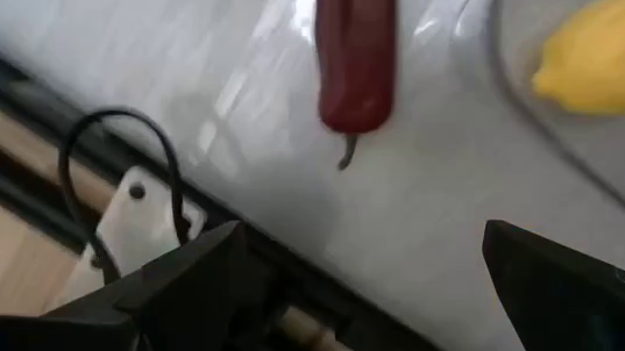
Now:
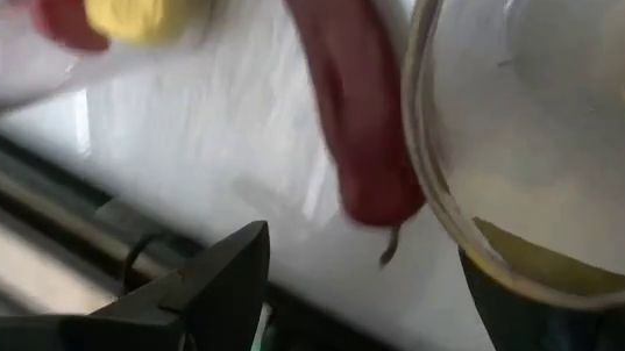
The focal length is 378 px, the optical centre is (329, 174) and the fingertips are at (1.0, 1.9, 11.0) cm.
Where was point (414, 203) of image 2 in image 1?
[381, 118]
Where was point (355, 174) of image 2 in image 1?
[341, 82]
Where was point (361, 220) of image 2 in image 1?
[331, 125]
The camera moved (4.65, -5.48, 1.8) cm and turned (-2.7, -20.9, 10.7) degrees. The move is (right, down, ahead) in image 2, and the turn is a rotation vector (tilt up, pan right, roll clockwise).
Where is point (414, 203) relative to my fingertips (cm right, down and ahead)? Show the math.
In image 1: (381, 118)
Lens distortion: small
With the camera's turn undone = (381, 118) rotated by (2.7, 20.9, -10.7) degrees = (521, 67)
Parallax in y = 67 - 203 = -136 px
Pixels from centre = 67 - 174 = -107 px
Depth = (focal length · move down - pixels from centre · move ahead) / parallax = (378 · (-5.48) - (-107) · 1.8) / (-136) = (-2071.44 - (-192.6)) / (-136) = -1878.84 / (-136) = 13.8 cm
Right of the camera = (x - centre x) · depth / focal length = (414 - 329) · 13.8 / 378 = 3.1 cm
Down from the camera = (y - centre y) · depth / focal length = (203 - 174) · 13.8 / 378 = 1.1 cm
Offset = (right, down, depth) - fingertips = (3.1, 1.1, 13.8) - (1.0, 1.9, 11.0) = (2.1, -0.8, 2.8) cm
Would closing now pinch that exact spot? no
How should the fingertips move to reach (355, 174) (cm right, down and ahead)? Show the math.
In image 1: (341, 82)
Lens distortion: small
With the camera's turn undone = (341, 82) rotated by (2.7, 20.9, -10.7) degrees = (466, 41)
Parallax in y = 41 - 174 = -133 px
Pixels from centre = 41 - 174 = -133 px
Depth = (focal length · move down - pixels from centre · move ahead) / parallax = (378 · (-5.48) - (-133) · 1.8) / (-133) = (-2071.44 - (-239.4)) / (-133) = -1832.04 / (-133) = 13.8 cm
Right of the camera = (x - centre x) · depth / focal length = (355 - 329) · 13.8 / 378 = 0.9 cm
Down from the camera = (y - centre y) · depth / focal length = (174 - 174) · 13.8 / 378 = 0.0 cm
Offset = (right, down, depth) - fingertips = (0.9, 0.0, 13.8) - (1.0, 1.9, 11.0) = (-0.1, -1.9, 2.8) cm
Would closing now pinch that exact spot? no
